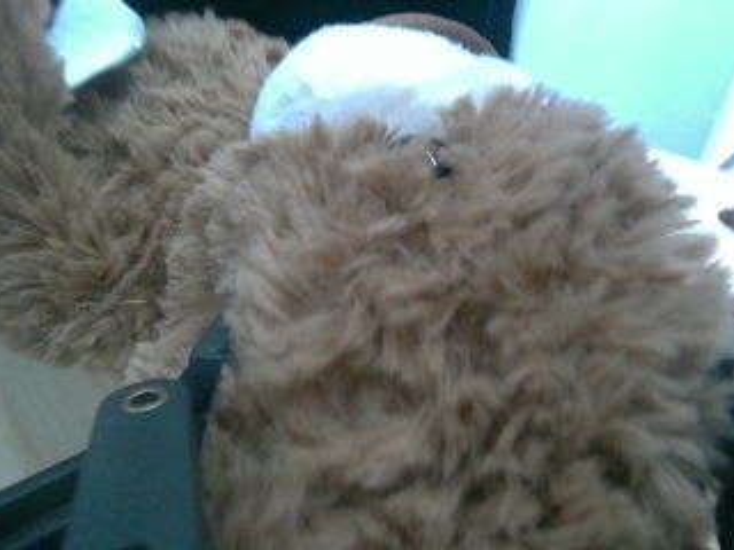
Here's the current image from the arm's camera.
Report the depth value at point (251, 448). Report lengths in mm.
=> 66 millimeters.
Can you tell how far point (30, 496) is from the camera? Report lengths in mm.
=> 65 millimeters.
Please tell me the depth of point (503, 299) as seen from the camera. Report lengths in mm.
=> 65 millimeters.
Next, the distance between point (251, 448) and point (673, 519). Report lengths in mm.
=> 53 millimeters.
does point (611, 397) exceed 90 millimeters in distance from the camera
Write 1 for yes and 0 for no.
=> 0
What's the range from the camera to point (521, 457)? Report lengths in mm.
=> 60 millimeters.
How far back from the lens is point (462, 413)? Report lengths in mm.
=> 62 millimeters.
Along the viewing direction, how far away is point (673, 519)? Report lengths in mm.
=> 58 millimeters.
